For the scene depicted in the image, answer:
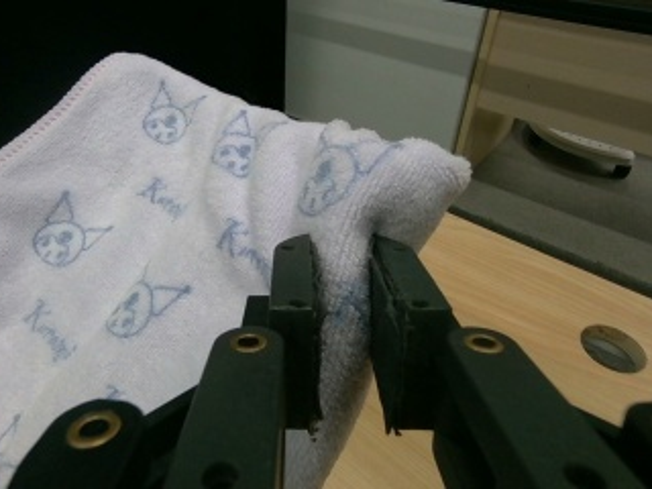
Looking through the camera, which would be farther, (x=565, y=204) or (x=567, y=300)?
(x=565, y=204)

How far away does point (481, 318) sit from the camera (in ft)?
1.325

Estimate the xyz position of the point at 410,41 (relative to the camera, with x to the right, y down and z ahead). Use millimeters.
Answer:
(255, -615, 1354)

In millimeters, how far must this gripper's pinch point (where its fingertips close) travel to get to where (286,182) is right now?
33

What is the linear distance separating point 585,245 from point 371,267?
5.039 ft

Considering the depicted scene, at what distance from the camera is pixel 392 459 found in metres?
0.305

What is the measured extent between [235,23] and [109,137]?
1256mm

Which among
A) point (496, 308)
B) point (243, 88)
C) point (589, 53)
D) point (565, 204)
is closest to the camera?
point (496, 308)

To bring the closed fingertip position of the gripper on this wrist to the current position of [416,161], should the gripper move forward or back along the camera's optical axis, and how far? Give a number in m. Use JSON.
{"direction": "back", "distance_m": 0.017}

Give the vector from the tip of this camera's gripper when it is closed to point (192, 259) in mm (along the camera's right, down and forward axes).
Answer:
(-40, -2, 10)

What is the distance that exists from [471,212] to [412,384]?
1525mm

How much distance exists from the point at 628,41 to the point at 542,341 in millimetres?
1077

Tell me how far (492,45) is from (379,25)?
0.338 meters

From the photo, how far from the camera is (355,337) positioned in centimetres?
9.3

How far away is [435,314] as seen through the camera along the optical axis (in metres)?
0.074

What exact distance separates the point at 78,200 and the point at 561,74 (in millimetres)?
1369

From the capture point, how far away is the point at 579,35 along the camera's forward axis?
1.152 meters

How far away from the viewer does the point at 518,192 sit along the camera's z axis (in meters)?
1.617

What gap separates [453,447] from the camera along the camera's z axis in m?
0.071

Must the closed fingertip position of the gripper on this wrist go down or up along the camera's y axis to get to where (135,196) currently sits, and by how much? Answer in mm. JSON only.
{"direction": "up", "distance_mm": 23}

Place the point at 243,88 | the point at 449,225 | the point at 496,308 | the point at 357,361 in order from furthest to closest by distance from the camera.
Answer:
the point at 243,88 > the point at 449,225 > the point at 496,308 > the point at 357,361

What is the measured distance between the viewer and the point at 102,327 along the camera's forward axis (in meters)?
0.117

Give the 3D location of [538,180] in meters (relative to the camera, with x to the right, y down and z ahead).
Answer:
(0.788, -0.238, 1.680)

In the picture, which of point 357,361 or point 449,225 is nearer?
point 357,361

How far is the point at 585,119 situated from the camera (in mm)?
1258

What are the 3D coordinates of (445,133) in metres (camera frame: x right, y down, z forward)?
(0.391, -0.366, 1.482)

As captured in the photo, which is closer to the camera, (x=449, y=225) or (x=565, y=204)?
(x=449, y=225)
